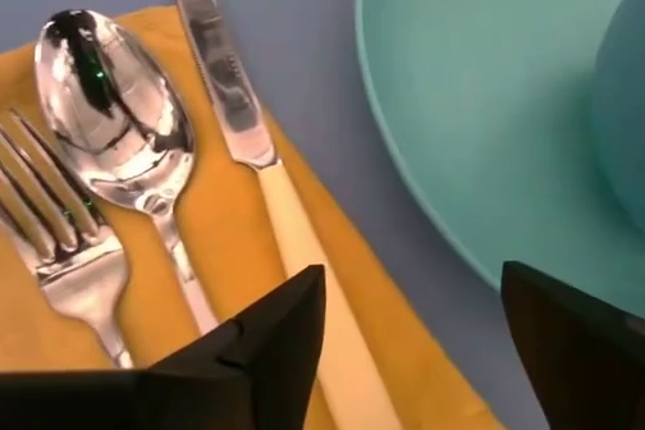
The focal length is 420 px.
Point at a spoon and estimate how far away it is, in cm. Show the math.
Pixel: (110, 103)
Edges: (100, 196), (191, 128)
Apparent size = sqrt((191 - 100)^2 + (196 - 128)^2) = 114 px
Real size ≈ 3.5 cm
Depth = focal length * real size / apparent size = 420 * 3.5 / 114 = 12.9 cm
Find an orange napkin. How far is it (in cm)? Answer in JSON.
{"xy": [17, 335], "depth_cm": 11.8}
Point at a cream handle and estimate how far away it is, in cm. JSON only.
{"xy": [358, 398], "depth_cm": 12.8}
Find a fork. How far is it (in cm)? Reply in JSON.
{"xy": [79, 270], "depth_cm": 12.4}
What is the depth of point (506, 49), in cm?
19.0
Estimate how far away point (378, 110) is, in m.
0.134
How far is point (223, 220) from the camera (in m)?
0.139
